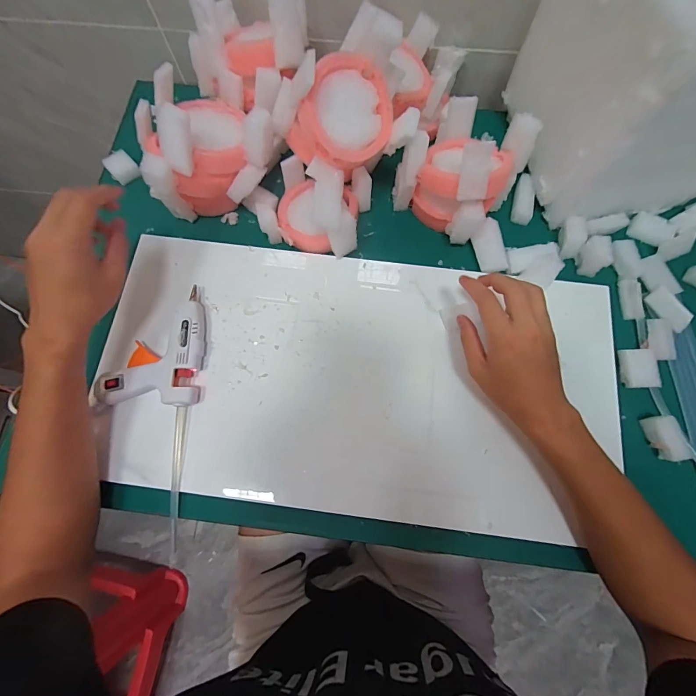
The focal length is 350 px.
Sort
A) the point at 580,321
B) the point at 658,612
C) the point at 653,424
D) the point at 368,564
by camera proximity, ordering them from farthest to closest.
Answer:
the point at 368,564 → the point at 580,321 → the point at 653,424 → the point at 658,612

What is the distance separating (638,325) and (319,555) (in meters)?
0.498

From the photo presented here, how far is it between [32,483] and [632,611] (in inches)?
21.06

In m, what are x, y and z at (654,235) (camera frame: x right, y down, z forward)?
(0.399, -0.147, 0.460)

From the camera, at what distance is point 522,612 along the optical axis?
39.77 inches

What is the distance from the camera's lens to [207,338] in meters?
0.419

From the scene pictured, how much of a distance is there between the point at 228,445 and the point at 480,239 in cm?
39.0

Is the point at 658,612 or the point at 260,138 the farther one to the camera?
the point at 260,138

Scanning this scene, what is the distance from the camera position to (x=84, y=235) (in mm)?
304

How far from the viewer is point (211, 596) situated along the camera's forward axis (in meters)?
1.074

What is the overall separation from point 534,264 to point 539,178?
114mm

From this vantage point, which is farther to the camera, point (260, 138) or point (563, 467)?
point (260, 138)

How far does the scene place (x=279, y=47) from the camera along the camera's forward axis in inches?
15.65

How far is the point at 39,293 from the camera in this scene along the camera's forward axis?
0.981ft

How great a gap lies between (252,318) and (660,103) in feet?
1.448

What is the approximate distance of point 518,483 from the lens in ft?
1.234

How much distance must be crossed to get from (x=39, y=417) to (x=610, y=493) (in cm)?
50.5

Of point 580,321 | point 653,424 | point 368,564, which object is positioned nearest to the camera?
point 653,424

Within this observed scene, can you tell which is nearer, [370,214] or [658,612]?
[658,612]

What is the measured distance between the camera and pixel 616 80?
1.060ft

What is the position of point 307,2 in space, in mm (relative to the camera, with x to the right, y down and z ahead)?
(-51, -433, 443)

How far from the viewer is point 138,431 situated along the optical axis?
0.395m

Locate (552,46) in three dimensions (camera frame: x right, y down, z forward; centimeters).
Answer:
(22.9, -33.8, 39.7)
